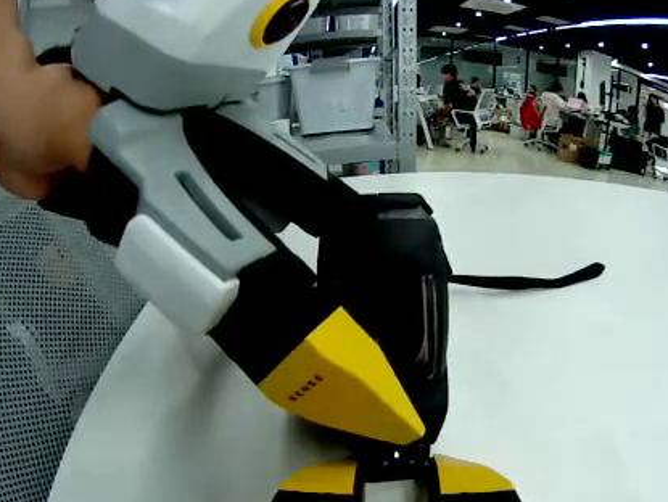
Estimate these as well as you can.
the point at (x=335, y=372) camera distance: 8.5 centimetres
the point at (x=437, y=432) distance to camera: 11.2 centimetres
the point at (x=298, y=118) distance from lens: 109.4 centimetres
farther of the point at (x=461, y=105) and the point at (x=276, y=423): the point at (x=461, y=105)
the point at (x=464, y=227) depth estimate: 30.6 centimetres
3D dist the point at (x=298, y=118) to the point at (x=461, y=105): 384.7 centimetres
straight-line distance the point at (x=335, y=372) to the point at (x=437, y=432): 6.0 centimetres
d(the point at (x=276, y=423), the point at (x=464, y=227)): 24.5 centimetres
